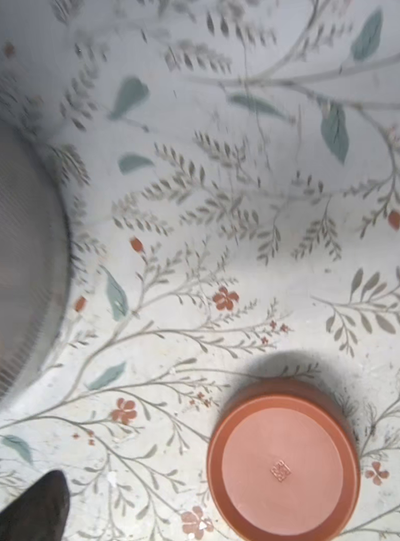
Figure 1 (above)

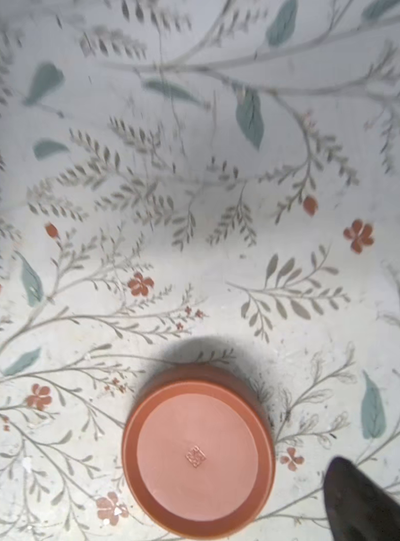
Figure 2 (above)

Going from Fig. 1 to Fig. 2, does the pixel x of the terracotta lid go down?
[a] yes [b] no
a
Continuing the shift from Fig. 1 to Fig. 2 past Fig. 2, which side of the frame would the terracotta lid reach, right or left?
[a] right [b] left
b
